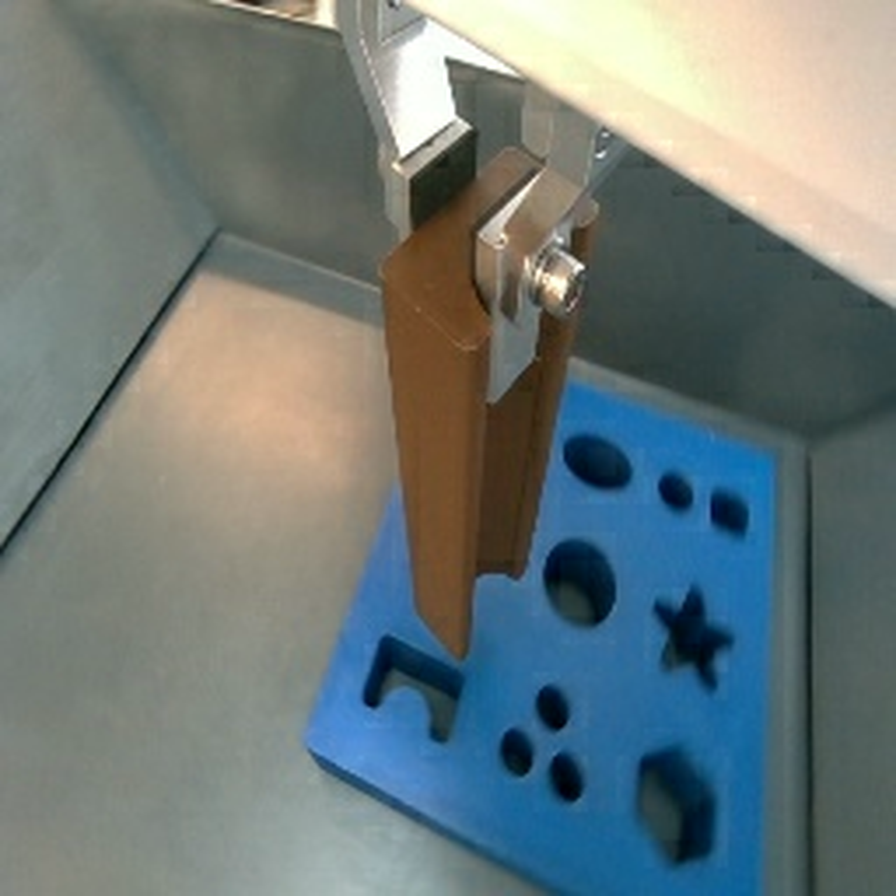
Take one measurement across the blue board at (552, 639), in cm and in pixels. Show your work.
True span ≈ 24.0 cm
Edges: (344, 633), (767, 646)
Span in pixels = √((767 − 344)² + (646 − 633)²) = 423 px
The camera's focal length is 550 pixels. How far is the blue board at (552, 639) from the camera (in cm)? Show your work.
Distance from the camera = focal length × true span ÷ span in pixels = 550 × 24.0 ÷ 423 = 31.2 cm
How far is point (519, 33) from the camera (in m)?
0.081
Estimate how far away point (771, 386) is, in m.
0.409
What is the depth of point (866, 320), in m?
0.357
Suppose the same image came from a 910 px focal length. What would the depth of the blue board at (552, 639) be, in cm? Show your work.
Distance from the camera = focal length × true span ÷ span in pixels = 910 × 24.0 ÷ 423 = 51.6 cm
